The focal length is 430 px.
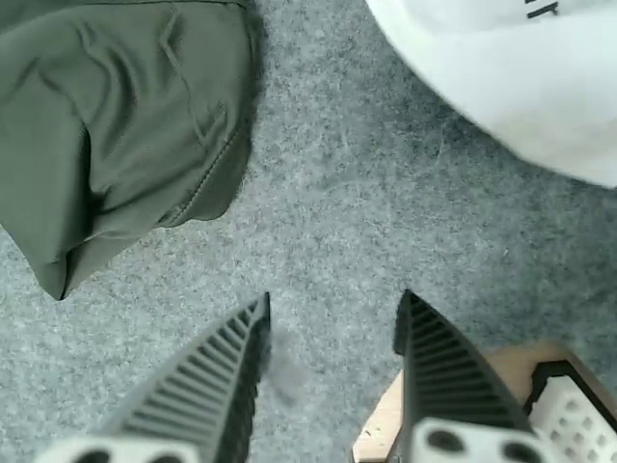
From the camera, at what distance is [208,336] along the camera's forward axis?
0.105 metres

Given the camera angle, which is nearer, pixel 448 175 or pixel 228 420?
pixel 228 420

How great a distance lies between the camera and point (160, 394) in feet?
0.284

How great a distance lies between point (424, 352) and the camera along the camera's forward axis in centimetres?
10.0

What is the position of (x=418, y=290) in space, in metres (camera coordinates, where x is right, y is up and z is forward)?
(0.055, -0.029, 0.214)

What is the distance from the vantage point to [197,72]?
0.190 metres

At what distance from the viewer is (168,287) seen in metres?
0.242

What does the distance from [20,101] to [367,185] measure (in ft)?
0.567

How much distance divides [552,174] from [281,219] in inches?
5.06

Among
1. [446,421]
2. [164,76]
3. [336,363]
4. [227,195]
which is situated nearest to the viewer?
[446,421]

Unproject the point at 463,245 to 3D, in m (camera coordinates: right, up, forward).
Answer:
(0.074, -0.006, 0.207)

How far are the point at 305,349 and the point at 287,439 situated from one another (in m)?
0.057

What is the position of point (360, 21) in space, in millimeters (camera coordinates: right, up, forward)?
(24, 96, 198)

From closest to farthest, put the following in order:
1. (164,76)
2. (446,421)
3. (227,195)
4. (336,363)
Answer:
(446,421), (164,76), (227,195), (336,363)

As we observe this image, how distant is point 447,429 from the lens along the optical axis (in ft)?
0.250

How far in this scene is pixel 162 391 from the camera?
0.088 metres

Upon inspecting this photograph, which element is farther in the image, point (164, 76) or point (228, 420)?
point (164, 76)

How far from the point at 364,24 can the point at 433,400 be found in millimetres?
170

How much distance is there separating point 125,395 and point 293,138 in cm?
18.4

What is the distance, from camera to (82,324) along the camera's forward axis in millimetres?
256

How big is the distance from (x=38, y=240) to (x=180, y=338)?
0.296 ft

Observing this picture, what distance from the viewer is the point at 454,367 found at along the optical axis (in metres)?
0.095

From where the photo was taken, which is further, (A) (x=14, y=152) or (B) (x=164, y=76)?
(A) (x=14, y=152)
